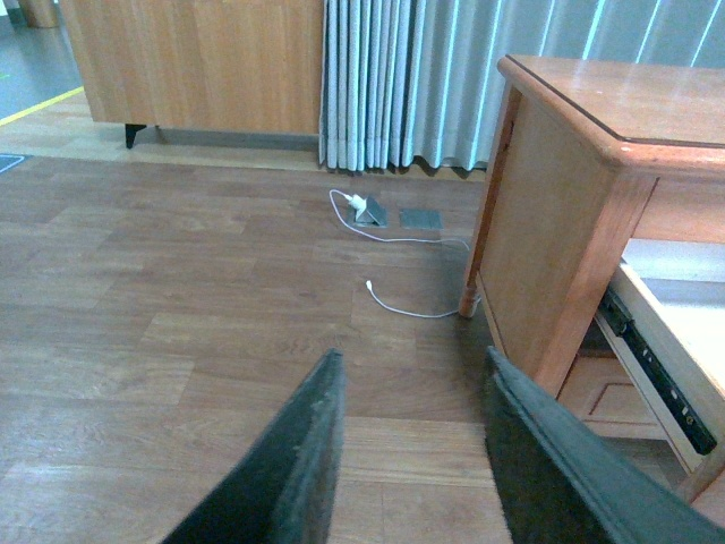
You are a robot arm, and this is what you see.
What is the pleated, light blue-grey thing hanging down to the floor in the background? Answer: A curtain
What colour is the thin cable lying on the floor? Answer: White
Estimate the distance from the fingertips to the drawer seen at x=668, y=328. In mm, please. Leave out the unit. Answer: 367
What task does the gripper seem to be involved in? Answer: It seems to be dealing with an open drawer of a wooden desk.
